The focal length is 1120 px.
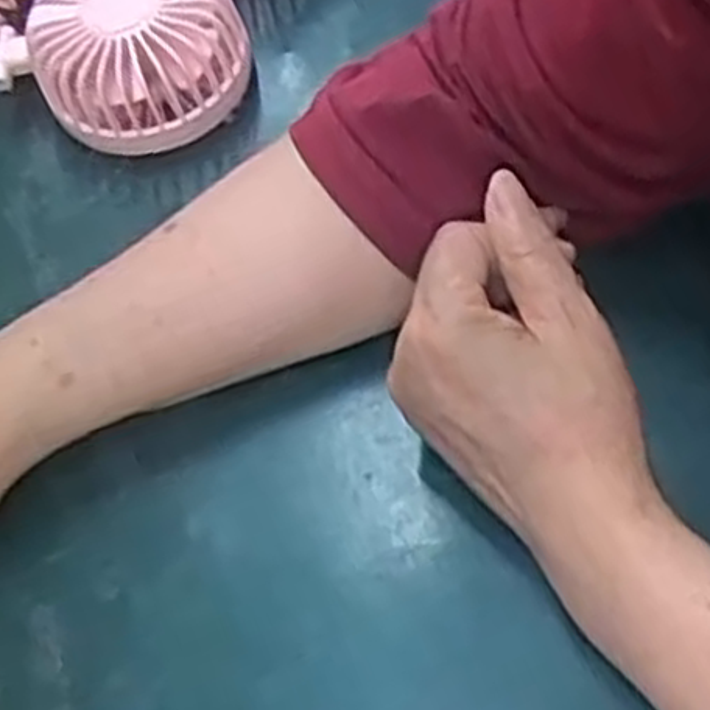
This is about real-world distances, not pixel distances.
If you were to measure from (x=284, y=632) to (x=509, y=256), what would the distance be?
0.493ft

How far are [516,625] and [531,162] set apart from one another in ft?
0.528

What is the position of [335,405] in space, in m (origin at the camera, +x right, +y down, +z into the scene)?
(-0.006, 0.019, 0.422)

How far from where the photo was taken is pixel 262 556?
0.401m

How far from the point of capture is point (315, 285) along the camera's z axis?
0.401 metres

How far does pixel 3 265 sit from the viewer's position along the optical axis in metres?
0.477

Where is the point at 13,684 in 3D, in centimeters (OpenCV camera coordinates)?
(-11.5, 11.2, 39.4)

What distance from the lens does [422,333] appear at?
1.159ft

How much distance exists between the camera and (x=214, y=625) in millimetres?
391

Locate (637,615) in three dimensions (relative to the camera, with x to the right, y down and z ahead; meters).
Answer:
(0.084, 0.077, 0.324)

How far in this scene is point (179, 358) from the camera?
15.69 inches

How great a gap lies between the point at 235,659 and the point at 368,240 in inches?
5.95

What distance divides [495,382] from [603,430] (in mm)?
37

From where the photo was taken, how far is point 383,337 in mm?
427

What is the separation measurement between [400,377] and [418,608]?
8.4cm

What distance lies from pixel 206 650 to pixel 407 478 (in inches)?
3.59

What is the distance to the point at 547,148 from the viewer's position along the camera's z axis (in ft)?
1.244

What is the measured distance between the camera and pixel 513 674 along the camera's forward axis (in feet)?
1.236
